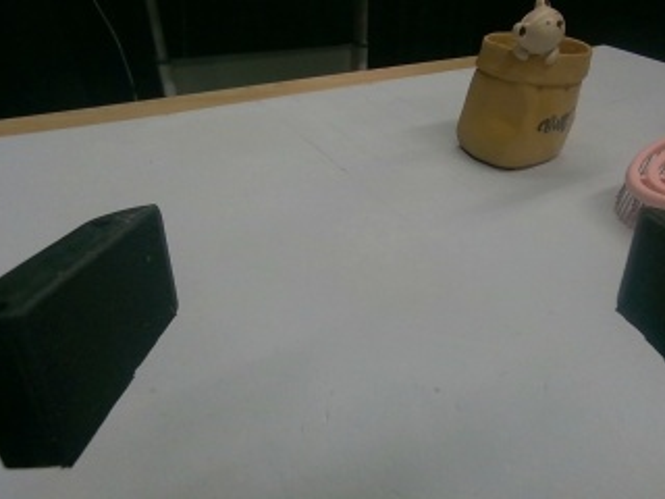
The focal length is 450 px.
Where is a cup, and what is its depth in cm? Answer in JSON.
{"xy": [522, 98], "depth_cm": 29.1}
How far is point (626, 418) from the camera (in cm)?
16.6
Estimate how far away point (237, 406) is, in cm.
16.2
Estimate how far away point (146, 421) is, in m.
0.156
